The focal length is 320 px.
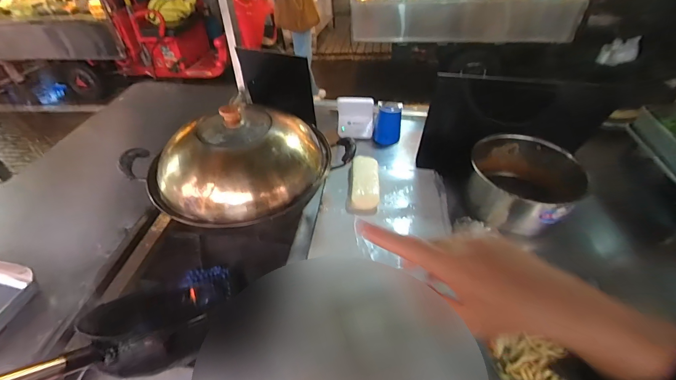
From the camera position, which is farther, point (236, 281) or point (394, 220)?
point (394, 220)

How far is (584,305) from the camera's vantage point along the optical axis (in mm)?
215

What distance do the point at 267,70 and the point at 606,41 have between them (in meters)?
2.028

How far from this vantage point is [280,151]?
0.642 metres

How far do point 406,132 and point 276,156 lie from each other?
598mm

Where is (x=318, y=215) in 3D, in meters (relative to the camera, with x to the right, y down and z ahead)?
(-0.050, 0.064, 0.792)

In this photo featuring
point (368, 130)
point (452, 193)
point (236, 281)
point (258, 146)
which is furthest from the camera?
point (368, 130)

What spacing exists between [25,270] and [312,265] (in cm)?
50.9

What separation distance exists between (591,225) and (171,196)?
3.486ft

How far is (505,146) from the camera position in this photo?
2.651 feet

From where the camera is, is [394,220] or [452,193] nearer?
[394,220]

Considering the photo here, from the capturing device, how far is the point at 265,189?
664 millimetres

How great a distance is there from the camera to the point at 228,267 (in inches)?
28.26

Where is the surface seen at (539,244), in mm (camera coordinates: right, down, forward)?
(479, 128, 758)

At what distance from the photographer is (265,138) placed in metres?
0.644

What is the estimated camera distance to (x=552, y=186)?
0.770 metres

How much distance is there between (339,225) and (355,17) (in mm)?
2328

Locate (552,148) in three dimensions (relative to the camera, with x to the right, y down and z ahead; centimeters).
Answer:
(51.3, -10.0, 76.6)

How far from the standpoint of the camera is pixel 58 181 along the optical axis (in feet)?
3.282

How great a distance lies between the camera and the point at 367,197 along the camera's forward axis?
0.793 metres

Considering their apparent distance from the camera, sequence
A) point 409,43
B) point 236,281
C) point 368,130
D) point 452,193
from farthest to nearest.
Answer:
point 409,43, point 368,130, point 452,193, point 236,281

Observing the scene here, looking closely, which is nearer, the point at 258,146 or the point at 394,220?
the point at 258,146

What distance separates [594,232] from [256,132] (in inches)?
36.97
